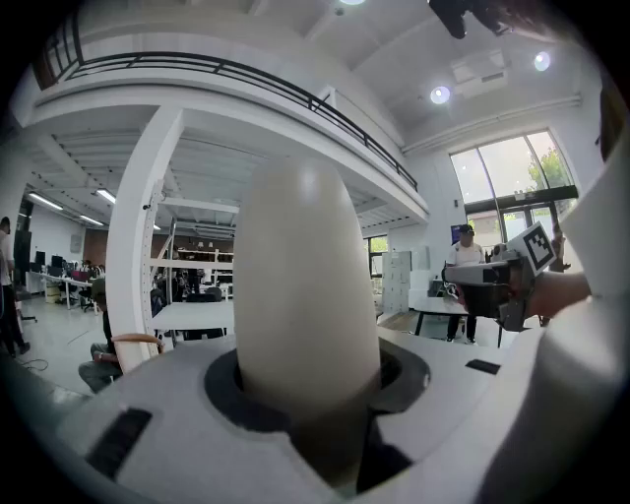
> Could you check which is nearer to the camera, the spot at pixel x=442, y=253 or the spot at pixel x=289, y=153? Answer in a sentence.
The spot at pixel x=289, y=153 is nearer the lens.
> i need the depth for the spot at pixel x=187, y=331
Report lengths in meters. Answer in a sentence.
It's 1.30 m away.
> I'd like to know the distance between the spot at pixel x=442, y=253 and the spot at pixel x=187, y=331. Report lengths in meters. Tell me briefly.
Approximately 5.67 m.
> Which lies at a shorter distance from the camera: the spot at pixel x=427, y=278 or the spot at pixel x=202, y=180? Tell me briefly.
Should be the spot at pixel x=202, y=180.
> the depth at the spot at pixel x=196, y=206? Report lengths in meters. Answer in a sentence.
The depth is 0.87 m.
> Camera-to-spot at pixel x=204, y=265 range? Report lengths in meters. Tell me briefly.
Looks like 0.89 m.
